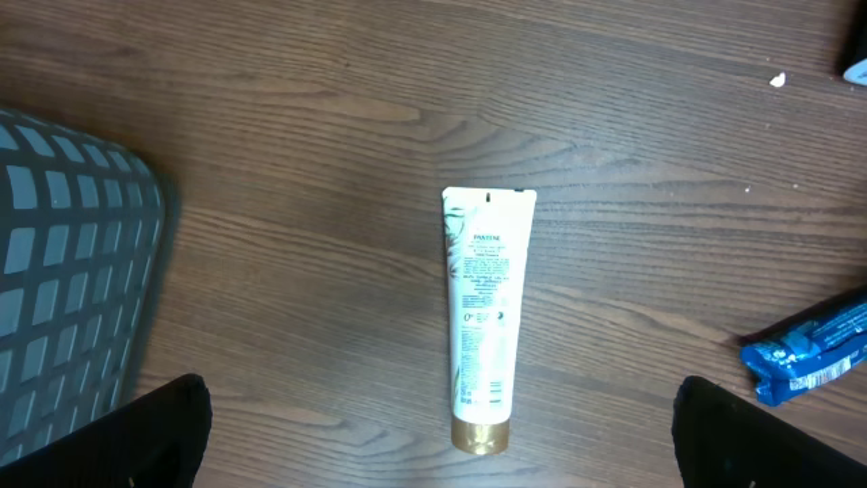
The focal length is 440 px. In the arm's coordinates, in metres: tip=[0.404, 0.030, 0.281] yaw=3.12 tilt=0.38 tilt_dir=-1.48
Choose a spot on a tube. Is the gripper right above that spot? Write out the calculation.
Tube: pixel (489, 214)
Where the gripper would land: (449, 262)
Gap right in the image ≈ 0.033 m
Gap up in the image ≈ 0.040 m
Image right, in the arm's axes = (cos(yaw), sin(yaw)) = (cos(3.12), sin(3.12)) = (-1.000, 0.022)
Image up, in the arm's axes = (-sin(yaw), cos(yaw)) = (-0.022, -1.000)
Move = gap right × image right + gap up × image up = 0.033 × (-1.000, 0.022) + 0.040 × (-0.022, -1.000) = (-0.034, -0.039) m
Goal = tip + move = (0.404, 0.030) + (-0.034, -0.039) = (0.370, -0.009) m
Distance to move = √((-0.034)² + (-0.039)²) = 0.052 m
Lined up (within 0.02 m)? 0.052 ≥ 0.02, so no
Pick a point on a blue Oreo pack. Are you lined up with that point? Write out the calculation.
Blue Oreo pack: pixel (805, 357)
Where the gripper would land: (449, 262)
Gap right in the image ≈ 0.282 m
Gap up in the image ≈ -0.069 m
Image right, in the arm's axes = (cos(yaw), sin(yaw)) = (cos(3.12), sin(3.12)) = (-1.000, 0.022)
Image up, in the arm's axes = (-sin(yaw), cos(yaw)) = (-0.022, -1.000)
Move = gap right × image right + gap up × image up = 0.282 × (-1.000, 0.022) + (-0.069) × (-0.022, -1.000) = (-0.280, 0.075) m
Goal = tip + move = (0.404, 0.030) + (-0.280, 0.075) = (0.124, 0.105) m
Distance to move = √((-0.280)² + 0.075²) = 0.290 m
Lined up (within 0.02 m)? 0.290 ≥ 0.02, so no
